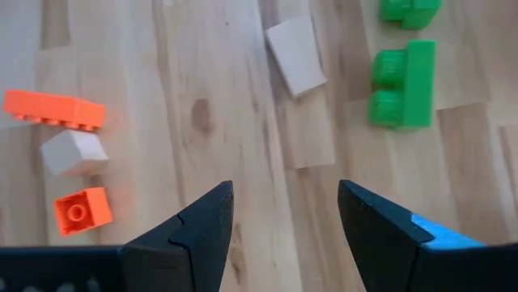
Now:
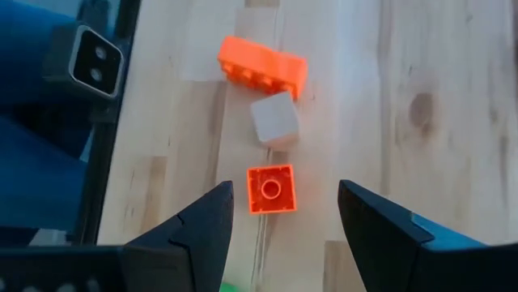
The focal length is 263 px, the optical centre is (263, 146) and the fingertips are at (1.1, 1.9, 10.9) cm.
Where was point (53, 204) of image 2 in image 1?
out of view
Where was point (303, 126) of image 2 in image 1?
[109, 148]
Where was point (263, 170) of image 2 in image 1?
[66, 199]
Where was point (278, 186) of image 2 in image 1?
[81, 209]
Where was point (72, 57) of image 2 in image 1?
out of view
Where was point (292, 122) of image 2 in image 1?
[77, 153]
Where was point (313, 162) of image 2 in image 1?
[122, 178]
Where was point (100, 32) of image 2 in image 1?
out of view
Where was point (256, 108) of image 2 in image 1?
[46, 148]
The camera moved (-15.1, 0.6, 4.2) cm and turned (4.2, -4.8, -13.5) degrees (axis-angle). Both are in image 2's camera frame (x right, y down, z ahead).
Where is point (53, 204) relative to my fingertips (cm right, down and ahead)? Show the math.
Same point in image 1: out of view, so can't triangulate
Estimated depth ≈ 22.0 cm
Right of the camera ≈ -17.8 cm
Down from the camera ≈ 4.9 cm
Offset = (right, down, depth) − fingertips = (-17.8, 4.9, 22.0) − (1.1, 1.9, 10.9) = (-18.9, 3.0, 11.1) cm
If I closed now, would that point be between the fingertips? no
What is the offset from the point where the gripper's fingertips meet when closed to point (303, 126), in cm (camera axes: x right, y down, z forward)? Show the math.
Same point in image 1: (109, 148)
Lens distortion: small
With the camera's turn undone = (109, 148) rotated by (-4.2, 4.8, 13.5) degrees = (139, 135)
Disparity in x = 139 − 303 = -164 px
Pixels from centre = 139 − 263 = -124 px
Depth = (focal length × move right − pixels from centre × move ahead) / disparity = (263 × (-15.1) − (-124) × 4.2) / (-164) = (-3971.3 − (-520.8)) / (-164) = -3450.5 / (-164) = 21.0 cm
Right of the camera = (x − centre x) × depth / focal length = (303 − 263) × 21.0 / 263 = 3.2 cm
Down from the camera = (y − centre y) × depth / focal length = (126 − 146) × 21.0 / 263 = -1.6 cm
Offset = (right, down, depth) − fingertips = (3.2, -1.6, 21.0) − (1.1, 1.9, 10.9) = (2.1, -3.5, 10.1) cm
If I closed now, would that point be between the fingertips? no
